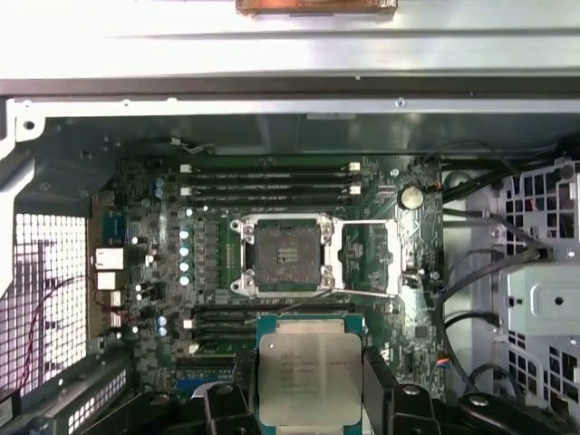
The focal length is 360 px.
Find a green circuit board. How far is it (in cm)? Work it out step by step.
Location: (182, 203)
Edges: (131, 276), (442, 263)
Size in pixels = sqrt((442 - 131)^2 + (276 - 263)^2) = 311 px
Actual size: about 28.2 cm
Distance from the camera = focal length * actual size / size in pixels = 360 * 28.2 / 311 = 32.6 cm
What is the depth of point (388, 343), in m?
0.33
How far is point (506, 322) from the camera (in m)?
0.25
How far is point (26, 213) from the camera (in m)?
0.22
